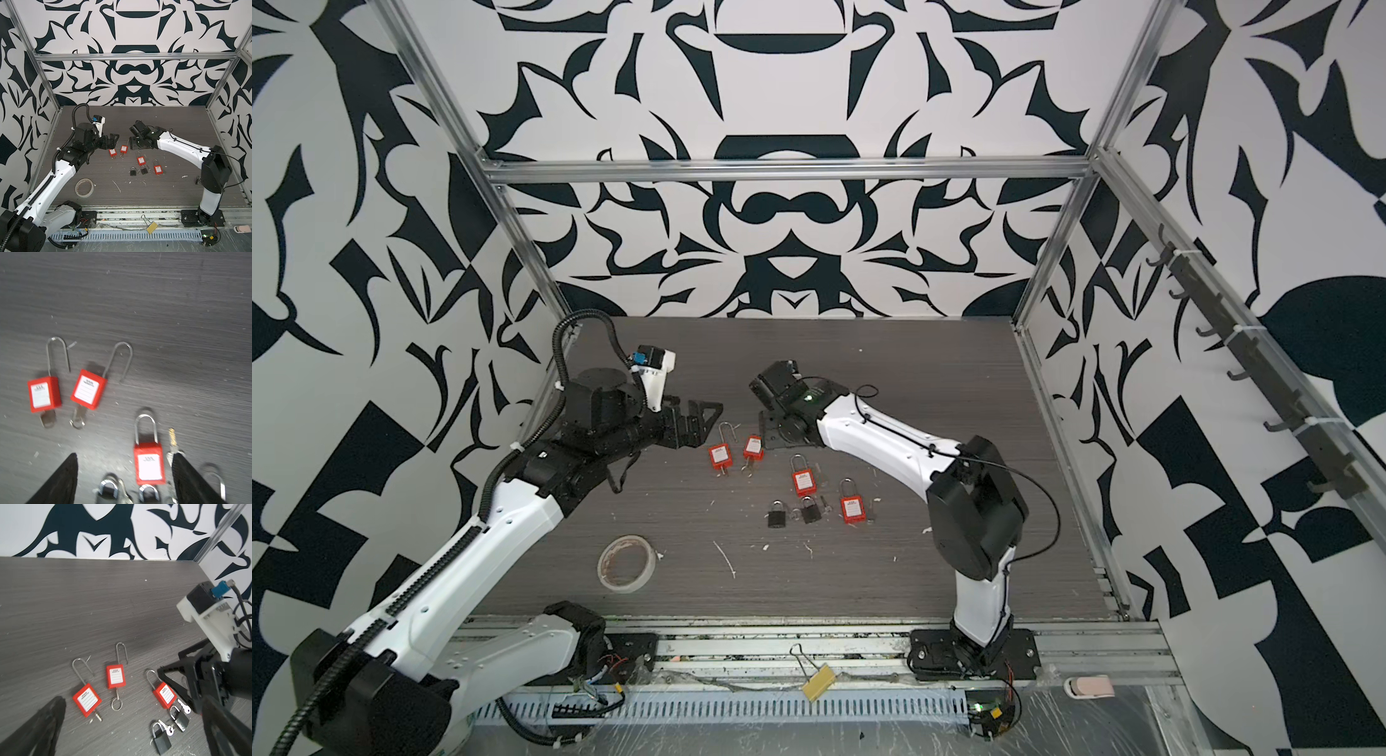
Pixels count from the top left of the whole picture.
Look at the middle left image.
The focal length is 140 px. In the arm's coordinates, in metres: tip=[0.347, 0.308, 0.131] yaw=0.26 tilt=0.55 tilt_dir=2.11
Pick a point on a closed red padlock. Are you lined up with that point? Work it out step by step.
Closed red padlock: at (149, 466)
Where the gripper would land: (138, 420)
Gap right in the picture ≈ 0.016 m
Gap up in the picture ≈ -0.053 m
Picture right, in the arm's axes = (cos(yaw), sin(yaw)) = (cos(0.26), sin(0.26)) = (0.966, 0.257)
Picture up, in the arm's axes = (-sin(yaw), cos(yaw)) = (-0.257, 0.966)
Move = gap right × picture right + gap up × picture up = 0.016 × (0.966, 0.257) + (-0.053) × (-0.257, 0.966) = (0.029, -0.047) m
Goal = tip + move = (0.347, 0.308) + (0.029, -0.047) = (0.376, 0.261) m
Length of the move = √(0.029² + (-0.047)²) = 0.055 m
Lined up (within 0.02 m)? 0.055 ≥ 0.02, so no
